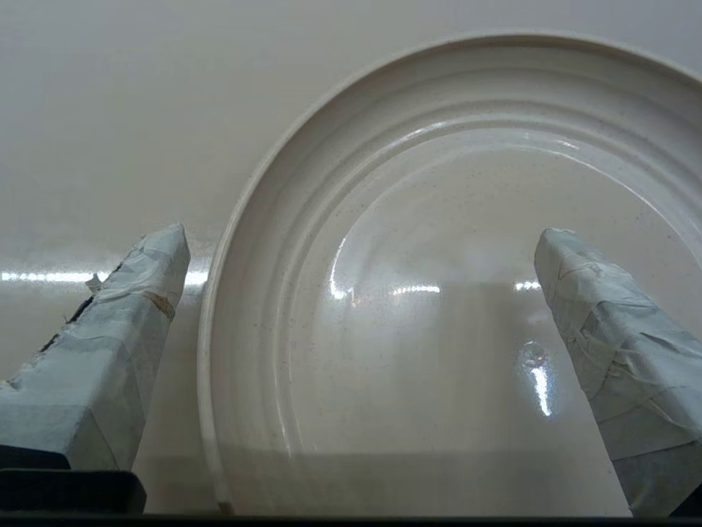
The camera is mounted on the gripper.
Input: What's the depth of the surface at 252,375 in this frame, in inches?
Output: 5.1 inches
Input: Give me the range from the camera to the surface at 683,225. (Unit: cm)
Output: 16.3 centimeters
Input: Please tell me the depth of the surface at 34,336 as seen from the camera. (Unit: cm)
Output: 13.9 centimeters
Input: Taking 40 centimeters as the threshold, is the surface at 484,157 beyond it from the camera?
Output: no
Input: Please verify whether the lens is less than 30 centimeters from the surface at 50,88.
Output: yes
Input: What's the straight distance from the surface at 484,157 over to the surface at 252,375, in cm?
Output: 10.4 centimeters
